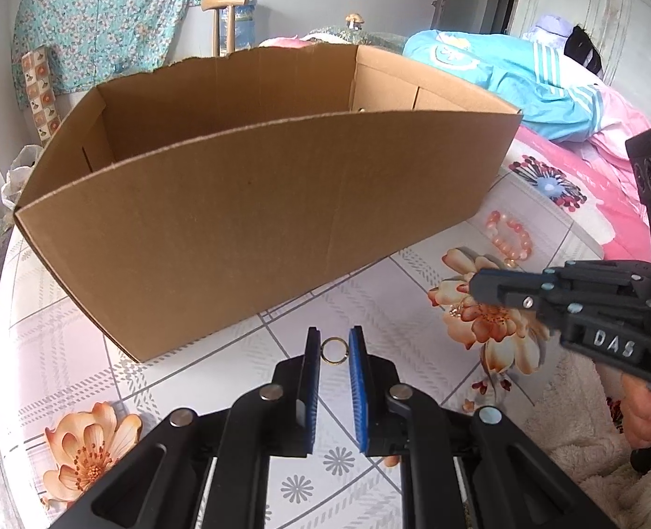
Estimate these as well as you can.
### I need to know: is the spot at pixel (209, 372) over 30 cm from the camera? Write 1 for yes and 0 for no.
0

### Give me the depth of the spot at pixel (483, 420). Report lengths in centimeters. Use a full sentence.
In this image, the depth of the spot at pixel (483, 420) is roughly 6.1 cm.

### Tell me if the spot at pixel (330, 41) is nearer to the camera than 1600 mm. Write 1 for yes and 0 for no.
1

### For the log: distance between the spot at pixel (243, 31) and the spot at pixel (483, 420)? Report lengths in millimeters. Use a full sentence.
The 3D distance between the spot at pixel (243, 31) and the spot at pixel (483, 420) comes to 2044 mm.

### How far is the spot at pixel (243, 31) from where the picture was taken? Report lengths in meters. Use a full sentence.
The camera is separated from the spot at pixel (243, 31) by 1.328 m.

